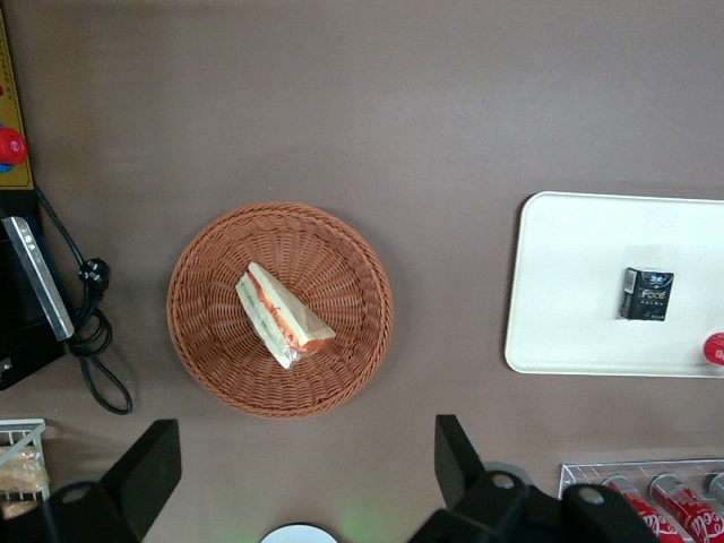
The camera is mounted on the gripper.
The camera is 24 inches above the work surface.
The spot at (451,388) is 0 inches above the work surface.
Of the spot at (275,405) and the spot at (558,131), the spot at (275,405) is higher.
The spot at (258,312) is 3 inches above the work surface.
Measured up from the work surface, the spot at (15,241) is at 4 inches.
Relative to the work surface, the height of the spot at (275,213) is 2 inches.
